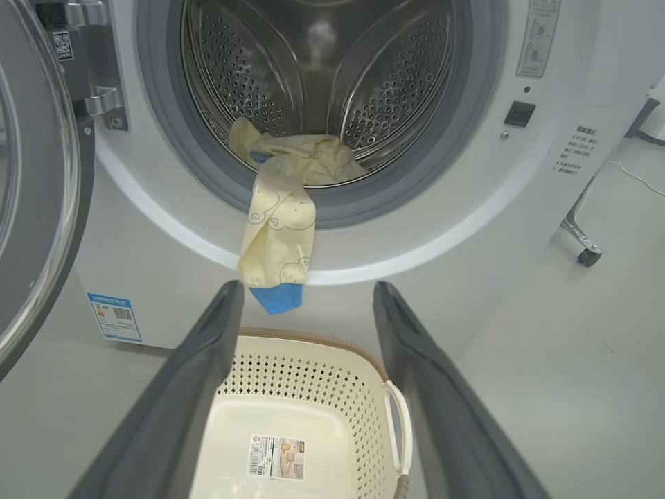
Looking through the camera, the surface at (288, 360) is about 524 millimeters away.
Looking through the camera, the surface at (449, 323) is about 509 millimeters away.
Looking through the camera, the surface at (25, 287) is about 209 millimeters away.
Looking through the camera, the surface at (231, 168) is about 397 millimeters away.
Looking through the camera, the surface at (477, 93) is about 321 millimeters away.
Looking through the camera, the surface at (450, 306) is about 486 millimeters away.
